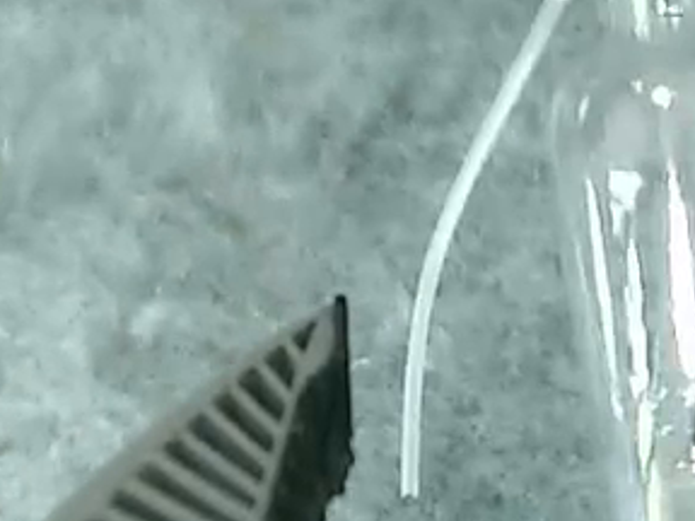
the spot at pixel (104,435) distance from viewpoint: 219 mm
the spot at pixel (486,114) → the spot at pixel (314,107) length: 29 mm
camera-to-spot at pixel (314,107) distance: 183 mm
the spot at pixel (322,375) vs the spot at pixel (486,114) farther: the spot at pixel (486,114)
distance camera to the spot at pixel (317,116): 184 mm
the spot at pixel (377,148) distance to camera: 185 mm
the spot at pixel (317,116) to the spot at pixel (322,375) straight line: 72 mm
